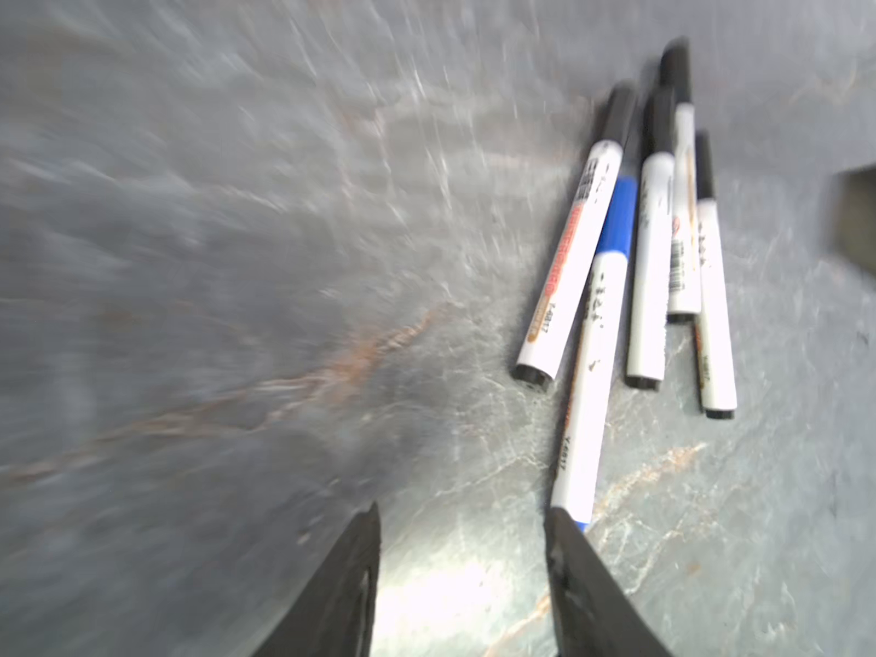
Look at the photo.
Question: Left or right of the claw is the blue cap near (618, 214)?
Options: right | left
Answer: right

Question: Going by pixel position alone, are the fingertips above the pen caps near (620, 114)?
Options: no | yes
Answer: no

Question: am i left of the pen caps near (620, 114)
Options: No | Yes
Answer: Yes

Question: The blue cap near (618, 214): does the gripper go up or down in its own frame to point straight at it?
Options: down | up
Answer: up

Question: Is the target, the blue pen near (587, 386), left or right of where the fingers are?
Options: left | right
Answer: right

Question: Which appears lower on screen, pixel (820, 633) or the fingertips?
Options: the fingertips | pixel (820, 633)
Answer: pixel (820, 633)

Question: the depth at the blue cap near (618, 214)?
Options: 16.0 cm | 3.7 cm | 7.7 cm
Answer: 16.0 cm

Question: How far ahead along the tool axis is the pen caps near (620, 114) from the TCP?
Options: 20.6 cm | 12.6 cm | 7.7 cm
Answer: 12.6 cm

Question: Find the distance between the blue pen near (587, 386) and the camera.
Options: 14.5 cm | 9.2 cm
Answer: 14.5 cm

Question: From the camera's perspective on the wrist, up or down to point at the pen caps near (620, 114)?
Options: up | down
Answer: up

